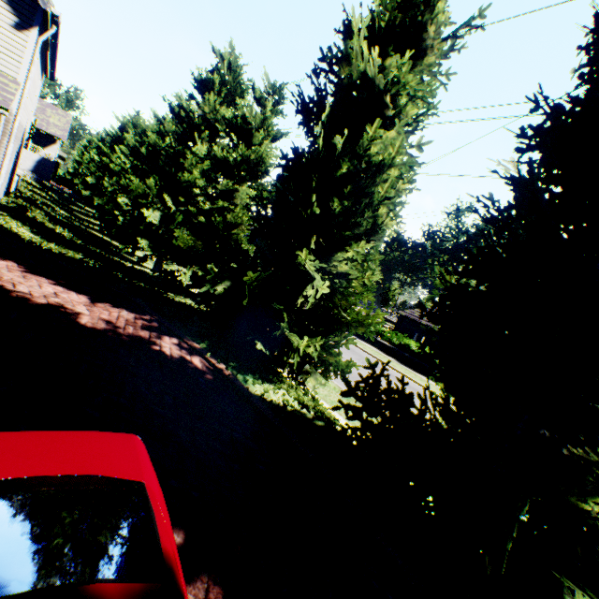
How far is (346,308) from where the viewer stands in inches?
297

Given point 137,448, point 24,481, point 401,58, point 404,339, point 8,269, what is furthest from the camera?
point 404,339

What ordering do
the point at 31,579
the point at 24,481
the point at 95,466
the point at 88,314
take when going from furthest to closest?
the point at 88,314 → the point at 95,466 → the point at 24,481 → the point at 31,579

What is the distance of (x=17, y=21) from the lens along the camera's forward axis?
9.23 m

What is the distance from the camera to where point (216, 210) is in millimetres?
11570

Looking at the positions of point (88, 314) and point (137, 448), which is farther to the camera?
point (88, 314)

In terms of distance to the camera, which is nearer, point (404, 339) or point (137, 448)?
point (137, 448)

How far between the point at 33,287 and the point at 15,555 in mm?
6209

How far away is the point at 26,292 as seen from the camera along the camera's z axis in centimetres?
544

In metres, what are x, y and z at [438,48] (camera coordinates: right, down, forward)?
(3.26, -5.90, 7.03)

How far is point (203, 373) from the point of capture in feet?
18.5

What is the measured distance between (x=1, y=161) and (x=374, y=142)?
41.0 feet

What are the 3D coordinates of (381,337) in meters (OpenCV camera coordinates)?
(7.10, 3.28, 25.95)

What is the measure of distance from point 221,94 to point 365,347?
1848cm

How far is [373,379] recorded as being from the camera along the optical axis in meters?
5.44

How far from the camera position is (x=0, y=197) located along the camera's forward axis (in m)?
13.1

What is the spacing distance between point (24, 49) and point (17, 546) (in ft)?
47.1

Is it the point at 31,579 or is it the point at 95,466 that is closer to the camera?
the point at 31,579

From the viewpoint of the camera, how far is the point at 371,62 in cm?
607

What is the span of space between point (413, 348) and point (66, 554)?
24465mm

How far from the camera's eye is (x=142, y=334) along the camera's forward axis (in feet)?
19.5

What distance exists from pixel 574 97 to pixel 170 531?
19.9 feet

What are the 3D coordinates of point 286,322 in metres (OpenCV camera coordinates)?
(-0.28, 0.51, 6.66)
